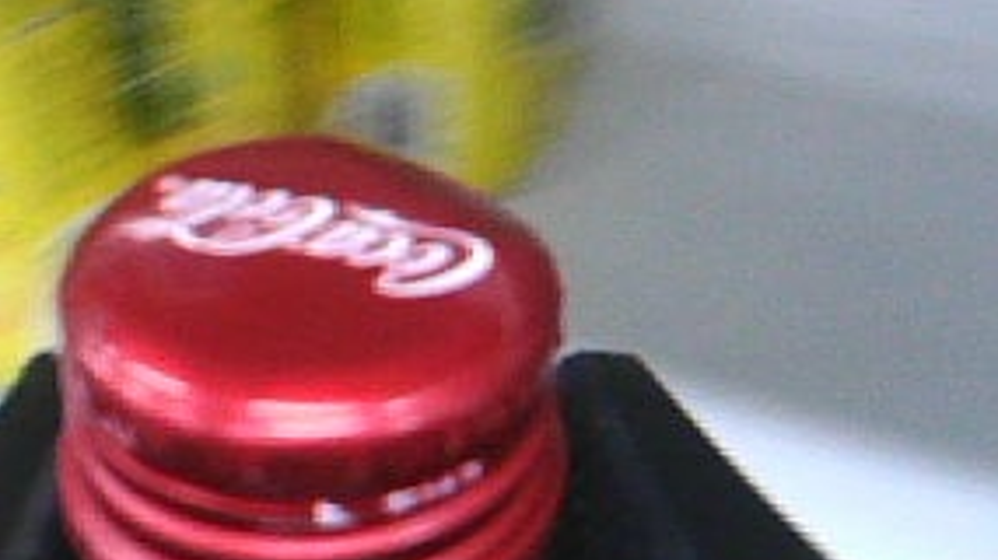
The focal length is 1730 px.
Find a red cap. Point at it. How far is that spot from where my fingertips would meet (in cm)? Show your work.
Where the fingertips would meet: pixel (329, 481), depth: about 12.0 cm
Red cap: pixel (313, 442), depth: about 8.1 cm
Forward = object depth - fingertip depth = 8.1 - 12.0 = -3.9 cm
Right of the fingertips: about -0.1 cm
Down from the fingertips: about -1.2 cm
Straight-line distance = sqrt(forward^2 + right^2 + down^2) = sqrt((-3.9)^2 + (-0.1)^2 + (-1.2)^2) = 4.1 cm
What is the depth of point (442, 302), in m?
0.09
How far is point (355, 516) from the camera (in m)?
0.08
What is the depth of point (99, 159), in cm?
40.9
